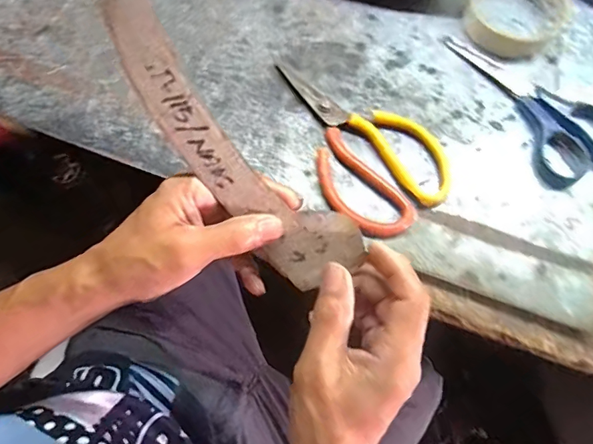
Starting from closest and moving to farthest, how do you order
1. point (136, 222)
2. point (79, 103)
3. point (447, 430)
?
point (136, 222) → point (79, 103) → point (447, 430)

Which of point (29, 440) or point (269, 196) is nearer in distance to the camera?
point (269, 196)

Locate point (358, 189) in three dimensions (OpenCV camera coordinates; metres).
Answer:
(0.050, -0.027, 0.370)

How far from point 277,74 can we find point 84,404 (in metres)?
0.33

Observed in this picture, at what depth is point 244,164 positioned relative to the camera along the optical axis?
0.887 feet

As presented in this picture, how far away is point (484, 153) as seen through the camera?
381 mm

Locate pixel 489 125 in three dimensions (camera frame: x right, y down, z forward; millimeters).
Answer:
(164, -83, 390)

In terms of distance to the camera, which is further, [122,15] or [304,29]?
[304,29]

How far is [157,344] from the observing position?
1.709ft

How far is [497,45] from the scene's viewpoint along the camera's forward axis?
1.340 feet

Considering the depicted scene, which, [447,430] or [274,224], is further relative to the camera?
[447,430]

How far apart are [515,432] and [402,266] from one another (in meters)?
1.05

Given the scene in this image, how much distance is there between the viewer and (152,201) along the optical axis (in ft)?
0.90

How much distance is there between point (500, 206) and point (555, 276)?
0.210 ft

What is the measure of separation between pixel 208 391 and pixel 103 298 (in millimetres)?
244

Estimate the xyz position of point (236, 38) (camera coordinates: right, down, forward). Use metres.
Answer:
(-0.056, -0.172, 0.414)

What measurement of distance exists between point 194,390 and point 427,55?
407 millimetres

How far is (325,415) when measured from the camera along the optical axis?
0.844 feet

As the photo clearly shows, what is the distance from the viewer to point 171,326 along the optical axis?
0.54 m

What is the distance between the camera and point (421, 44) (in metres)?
0.41

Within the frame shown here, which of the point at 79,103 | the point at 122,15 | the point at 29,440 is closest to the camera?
the point at 122,15

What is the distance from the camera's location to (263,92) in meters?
0.40

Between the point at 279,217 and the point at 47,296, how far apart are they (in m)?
0.15
